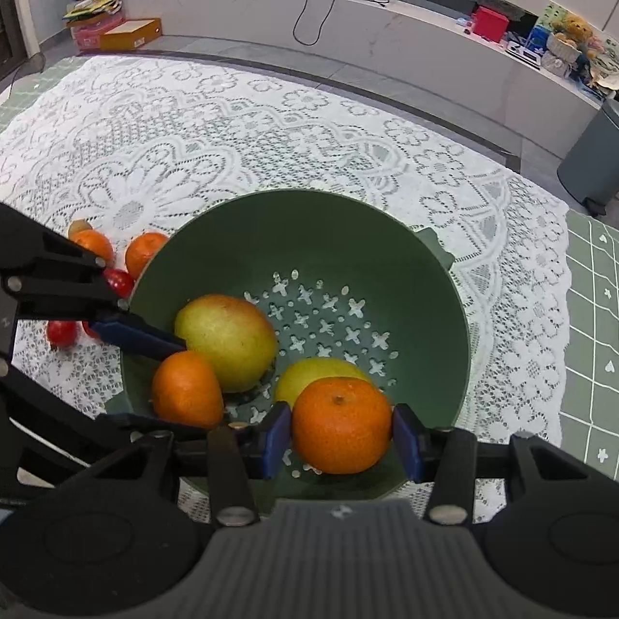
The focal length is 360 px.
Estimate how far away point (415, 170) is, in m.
0.38
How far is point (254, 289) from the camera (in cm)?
27.4
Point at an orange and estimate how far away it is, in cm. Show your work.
Location: (341, 418)
Edge pixels: (340, 474), (342, 377)
Size in pixels = √((342 - 340)² + (474 - 377)²) = 97 px
Actual size ≈ 4.1 cm
Distance from the camera = focal length · actual size / size in pixels = 360 · 4.1 / 97 = 15.2 cm
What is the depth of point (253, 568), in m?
0.04
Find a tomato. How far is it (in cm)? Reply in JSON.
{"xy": [62, 332], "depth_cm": 22.1}
